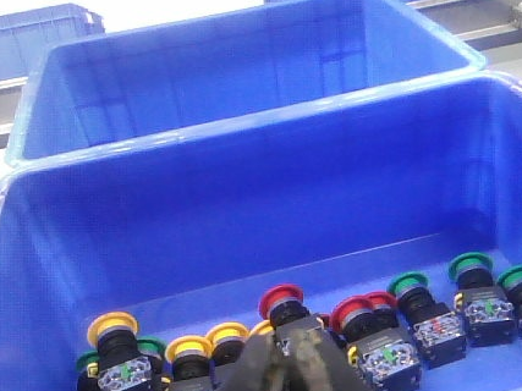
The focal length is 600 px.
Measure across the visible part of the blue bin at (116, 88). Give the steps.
Physical size: about 42.8 cm
Opposite edges: (17, 111), (440, 27)
Apparent size = sqrt((440 - 17)^2 + (111 - 27)^2) = 431 px
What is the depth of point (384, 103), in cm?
50.2
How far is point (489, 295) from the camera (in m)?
0.483
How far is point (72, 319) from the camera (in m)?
0.529
